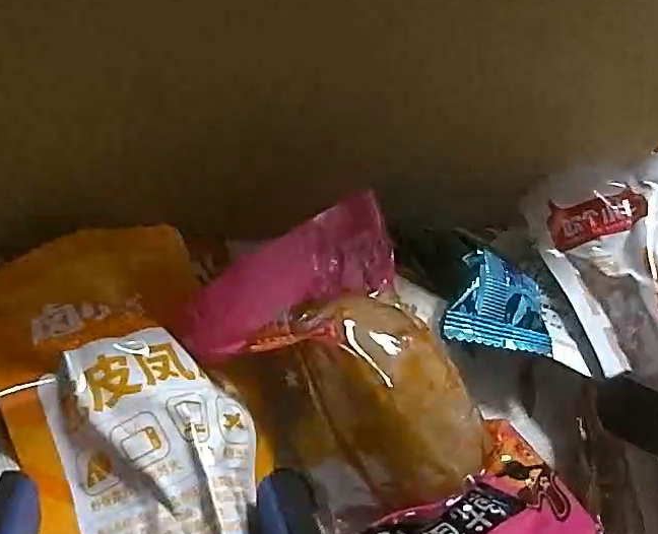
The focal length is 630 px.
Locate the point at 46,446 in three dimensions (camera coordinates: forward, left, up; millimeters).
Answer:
(112, 56, -36)

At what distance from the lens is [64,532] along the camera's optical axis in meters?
0.103

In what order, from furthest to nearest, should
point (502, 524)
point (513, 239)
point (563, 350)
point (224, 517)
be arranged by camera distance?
point (513, 239), point (563, 350), point (502, 524), point (224, 517)

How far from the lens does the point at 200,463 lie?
0.110m

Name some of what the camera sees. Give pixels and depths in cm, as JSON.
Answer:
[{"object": "tall cardboard box", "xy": [159, 29], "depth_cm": 11.1}]

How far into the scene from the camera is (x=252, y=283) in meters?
0.137

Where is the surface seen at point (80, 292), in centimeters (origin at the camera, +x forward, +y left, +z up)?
(12.7, 5.3, -0.5)

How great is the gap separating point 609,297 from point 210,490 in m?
0.142

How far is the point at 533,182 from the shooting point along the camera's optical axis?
0.743ft

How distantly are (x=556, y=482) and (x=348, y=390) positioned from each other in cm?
6.0

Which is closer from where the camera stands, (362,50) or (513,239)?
(362,50)

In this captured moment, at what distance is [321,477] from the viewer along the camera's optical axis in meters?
0.128

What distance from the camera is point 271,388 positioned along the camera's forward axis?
0.133 metres

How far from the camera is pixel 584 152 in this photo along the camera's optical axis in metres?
0.224

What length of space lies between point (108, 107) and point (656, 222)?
0.179 metres

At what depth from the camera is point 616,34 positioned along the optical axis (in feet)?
0.558

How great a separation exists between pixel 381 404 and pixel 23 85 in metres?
0.095

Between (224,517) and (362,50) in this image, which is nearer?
(224,517)
